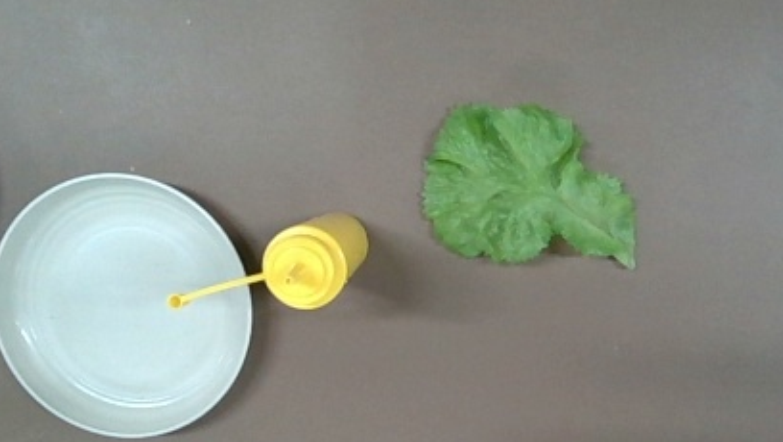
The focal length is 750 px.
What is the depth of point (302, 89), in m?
0.540
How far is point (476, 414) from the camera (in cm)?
57.5
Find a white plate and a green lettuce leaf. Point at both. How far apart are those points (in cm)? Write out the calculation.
White plate: at (93, 256), depth ≈ 55.8 cm
Green lettuce leaf: at (511, 187), depth ≈ 53.3 cm
Offset across the image ≈ 31.6 cm
Depth offset = 55.8 − 53.3 = 2.5 cm
Distance = √(offset across the image² + depth offset²) = √(31.6² + 2.5²) = 31.7 cm
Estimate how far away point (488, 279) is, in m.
0.558
